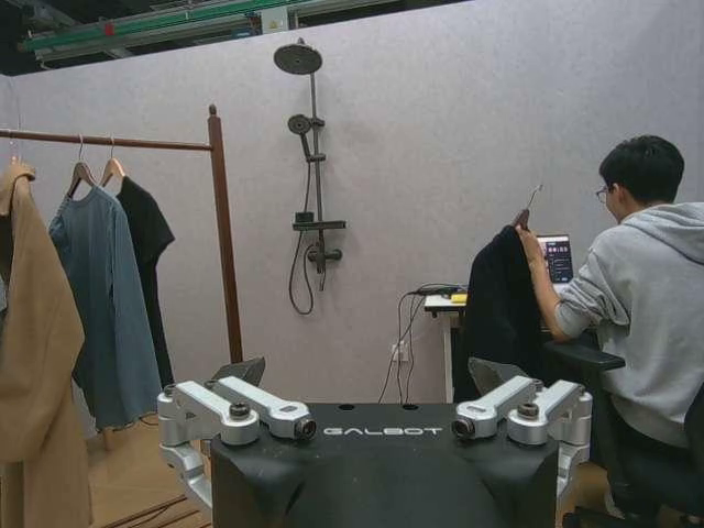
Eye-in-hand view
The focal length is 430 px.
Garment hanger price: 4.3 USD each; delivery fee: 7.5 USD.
> Does pixel (x=613, y=112) appear deeper in the image than pixel (x=20, y=246)?
Yes
> Estimate depth: pixel (x=384, y=243). Tell me briefly.
About 7.6 ft from the camera.
> Need depth of pixel (x=169, y=180) from the camera. Answer in a sentence.
That's 8.4 ft.
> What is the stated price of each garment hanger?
The stated price of each garment hanger is 4.3 USD.
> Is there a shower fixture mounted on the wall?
Yes, a shower fixture is mounted on the wall.
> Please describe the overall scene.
The photo shows an indoor space with a plain, pale wall, on which a shower set is mounted. Clothes hang from a wooden rack on the left, while a person seated on the right holds a dark garment on a hanger near a desk with a lit screen. Part of a black and silver robotic device is visible in the foreground.
> Camera-to-garment at (x=499, y=312) range? Tell me briefly.
Approximately 4.0 ft.
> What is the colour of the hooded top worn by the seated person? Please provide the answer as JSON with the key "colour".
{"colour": "grey"}
